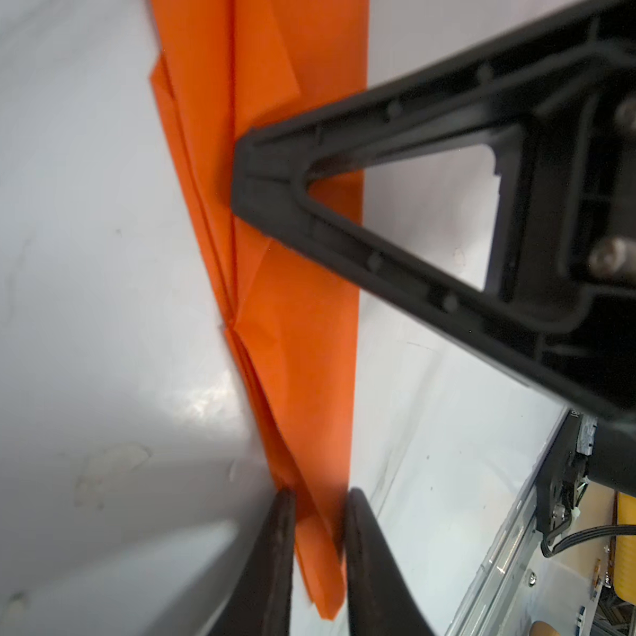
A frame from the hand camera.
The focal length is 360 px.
Quick one: fingertip distance to the paper at pixel (299,341), in inches?
1.7 inches, roughly.
